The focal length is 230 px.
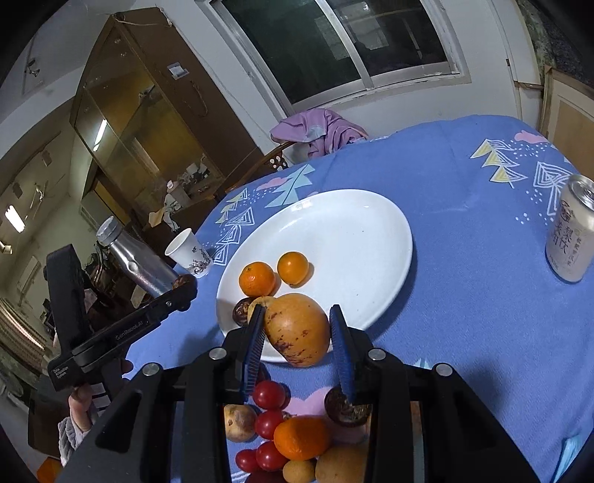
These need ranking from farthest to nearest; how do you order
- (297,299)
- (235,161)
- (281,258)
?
(235,161) → (281,258) → (297,299)

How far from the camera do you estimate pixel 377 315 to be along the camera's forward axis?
0.169 metres

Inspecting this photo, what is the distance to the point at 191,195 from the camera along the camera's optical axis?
4.288 ft

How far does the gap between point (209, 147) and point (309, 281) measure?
1.099 meters

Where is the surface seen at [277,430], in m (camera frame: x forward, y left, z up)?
(0.138, 0.017, -0.138)

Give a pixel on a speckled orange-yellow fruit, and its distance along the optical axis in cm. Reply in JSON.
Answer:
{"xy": [297, 328], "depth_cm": 10.6}

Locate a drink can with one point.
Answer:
(571, 230)

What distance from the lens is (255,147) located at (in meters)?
1.380

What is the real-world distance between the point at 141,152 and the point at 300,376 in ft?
5.624

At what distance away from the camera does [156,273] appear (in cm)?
35.8

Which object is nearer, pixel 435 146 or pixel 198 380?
pixel 198 380

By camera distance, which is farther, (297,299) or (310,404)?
(310,404)

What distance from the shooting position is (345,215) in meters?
0.315

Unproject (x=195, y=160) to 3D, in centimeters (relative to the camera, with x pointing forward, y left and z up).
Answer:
(150.9, 78.4, 70.3)

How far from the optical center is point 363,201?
29.5cm

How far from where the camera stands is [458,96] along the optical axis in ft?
2.456

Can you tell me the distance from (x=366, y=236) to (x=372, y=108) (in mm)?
1095

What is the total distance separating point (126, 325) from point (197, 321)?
0.737 ft

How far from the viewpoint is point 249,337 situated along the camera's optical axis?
0.088 metres
